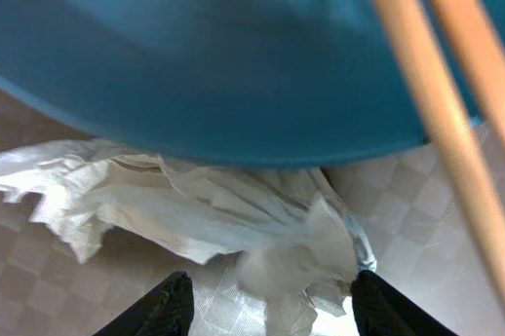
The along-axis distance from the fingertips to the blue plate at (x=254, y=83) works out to 3.4 centimeters.
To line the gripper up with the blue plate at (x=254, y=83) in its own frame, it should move 0.4 centimeters to the left and 5.4 centimeters up.
